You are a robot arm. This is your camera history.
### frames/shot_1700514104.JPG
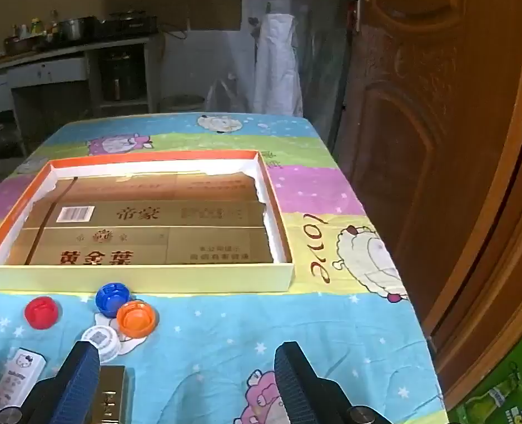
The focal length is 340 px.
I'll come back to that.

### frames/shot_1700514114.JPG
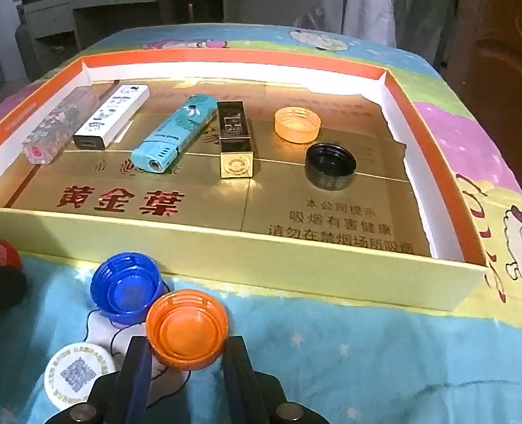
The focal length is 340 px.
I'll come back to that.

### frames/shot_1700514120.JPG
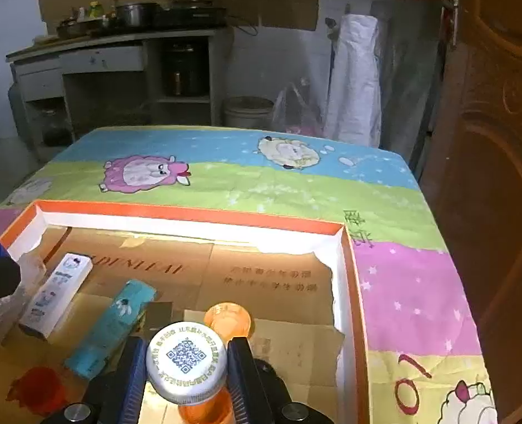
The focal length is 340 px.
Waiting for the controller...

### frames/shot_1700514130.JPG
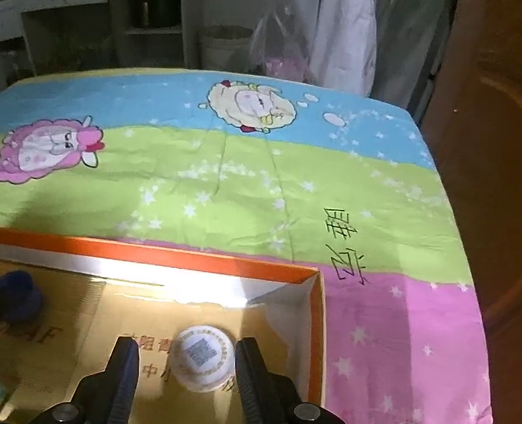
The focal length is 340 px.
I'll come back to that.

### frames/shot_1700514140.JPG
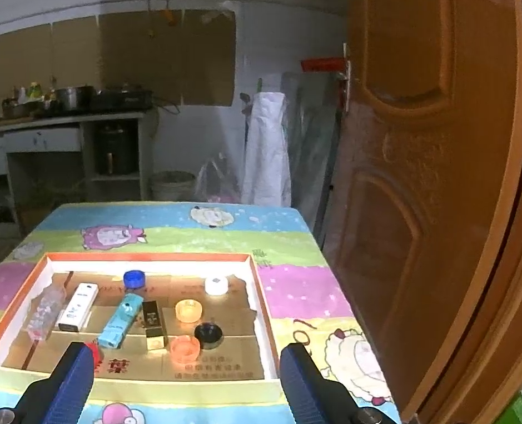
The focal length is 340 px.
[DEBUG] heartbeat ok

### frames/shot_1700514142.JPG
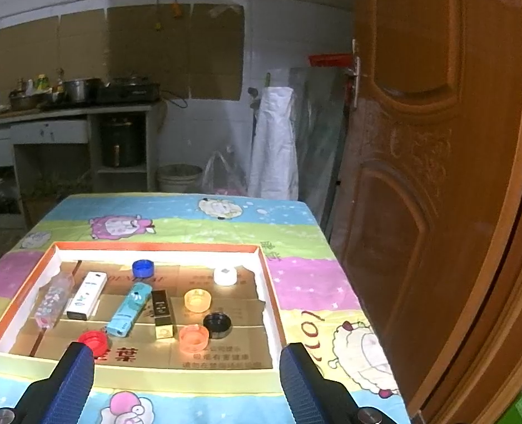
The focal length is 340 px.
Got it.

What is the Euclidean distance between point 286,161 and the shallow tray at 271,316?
131.1 centimeters
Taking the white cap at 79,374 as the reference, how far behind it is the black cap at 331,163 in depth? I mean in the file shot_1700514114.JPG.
9.7 centimeters
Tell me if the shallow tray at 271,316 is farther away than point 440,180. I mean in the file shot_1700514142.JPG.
No
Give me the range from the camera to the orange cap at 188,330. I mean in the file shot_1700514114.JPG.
12.0 centimeters
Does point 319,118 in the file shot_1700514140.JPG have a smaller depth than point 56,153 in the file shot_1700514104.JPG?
No
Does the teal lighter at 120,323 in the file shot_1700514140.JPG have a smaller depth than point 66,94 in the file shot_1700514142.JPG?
Yes
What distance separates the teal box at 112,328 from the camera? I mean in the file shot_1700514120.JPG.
19.9 centimeters
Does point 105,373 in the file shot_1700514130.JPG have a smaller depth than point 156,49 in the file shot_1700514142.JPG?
Yes
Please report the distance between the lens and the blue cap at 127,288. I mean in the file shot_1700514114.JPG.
13.7 centimeters
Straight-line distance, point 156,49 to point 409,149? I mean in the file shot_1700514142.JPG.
183.0 centimeters
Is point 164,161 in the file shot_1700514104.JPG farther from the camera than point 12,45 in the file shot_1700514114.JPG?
No
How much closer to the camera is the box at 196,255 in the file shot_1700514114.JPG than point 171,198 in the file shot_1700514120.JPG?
23.1 centimeters
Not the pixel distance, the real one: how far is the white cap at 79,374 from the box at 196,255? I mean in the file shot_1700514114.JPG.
6.5 centimeters
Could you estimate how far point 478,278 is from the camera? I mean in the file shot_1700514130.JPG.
54.8 centimeters
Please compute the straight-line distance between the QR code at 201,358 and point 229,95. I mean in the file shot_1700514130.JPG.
27.6 centimeters
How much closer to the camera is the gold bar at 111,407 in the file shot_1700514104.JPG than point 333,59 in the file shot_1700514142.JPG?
142.6 centimeters
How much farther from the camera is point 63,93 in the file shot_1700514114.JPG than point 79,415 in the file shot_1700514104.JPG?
19.7 centimeters
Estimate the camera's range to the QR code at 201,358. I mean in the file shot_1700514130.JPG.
13.9 centimeters
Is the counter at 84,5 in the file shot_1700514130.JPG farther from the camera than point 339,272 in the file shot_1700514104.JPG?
Yes
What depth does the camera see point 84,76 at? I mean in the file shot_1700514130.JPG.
37.7 centimeters
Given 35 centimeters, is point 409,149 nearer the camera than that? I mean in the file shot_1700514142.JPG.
No
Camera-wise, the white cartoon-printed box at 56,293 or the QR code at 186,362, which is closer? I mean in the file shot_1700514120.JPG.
The QR code
